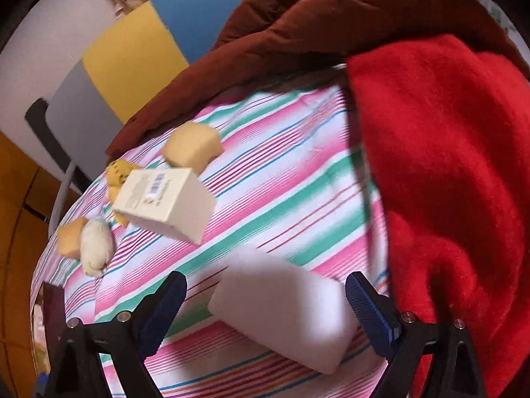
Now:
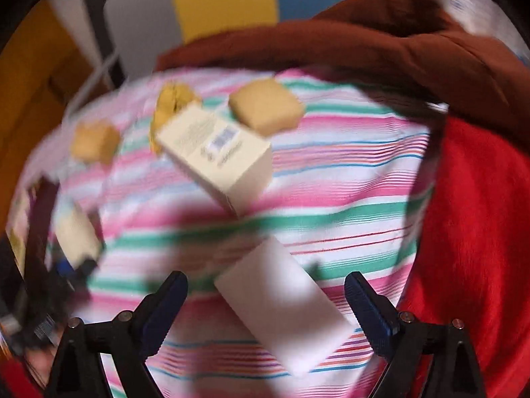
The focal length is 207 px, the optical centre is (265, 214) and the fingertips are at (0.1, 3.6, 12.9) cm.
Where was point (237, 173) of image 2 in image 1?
[171, 202]
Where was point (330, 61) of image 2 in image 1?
[228, 83]
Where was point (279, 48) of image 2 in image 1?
[182, 96]
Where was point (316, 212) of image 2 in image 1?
[266, 210]
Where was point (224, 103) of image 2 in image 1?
[161, 162]
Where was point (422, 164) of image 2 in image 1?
[348, 116]
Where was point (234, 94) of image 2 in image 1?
[164, 149]
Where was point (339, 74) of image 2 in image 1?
[246, 90]
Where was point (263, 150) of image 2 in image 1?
[188, 175]
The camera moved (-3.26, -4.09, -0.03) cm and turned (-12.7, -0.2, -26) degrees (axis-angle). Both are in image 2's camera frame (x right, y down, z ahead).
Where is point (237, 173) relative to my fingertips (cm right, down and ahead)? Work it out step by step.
Same point in image 1: (171, 202)
Lens distortion: small
With the camera's turn undone = (171, 202) rotated by (12.7, 0.2, 26) degrees = (192, 113)
Parallax in y = 113 − 173 = -60 px
Pixels from centre = 113 − 214 = -101 px
Depth = (focal length × move down − pixels from centre × move ahead) / parallax = (207 × (-4.09) − (-101) × (-0.03)) / (-60) = (-846.63 − 3.03) / (-60) = -849.66 / (-60) = 14.2 cm
Right of the camera = (x − centre x) × depth / focal length = (237 − 265) × 14.2 / 207 = -1.9 cm
Down from the camera = (y − centre y) × depth / focal length = (173 − 214) × 14.2 / 207 = -2.8 cm
From the fingertips = (right, down, depth) − fingertips = (-1.9, -2.8, 14.2) − (0.1, 3.6, 12.9) = (-2.0, -6.4, 1.3) cm
Between the fingers? no
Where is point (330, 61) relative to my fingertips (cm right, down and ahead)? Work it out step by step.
Same point in image 1: (228, 83)
Lens distortion: too large to triangulate
Estimated depth ≈ 18.0 cm
Right of the camera ≈ 7.5 cm
Down from the camera ≈ -17.6 cm
From the fingertips = (right, down, depth) − fingertips = (7.5, -17.6, 18.0) − (0.1, 3.6, 12.9) = (7.4, -21.2, 5.1) cm
Between the fingers? no
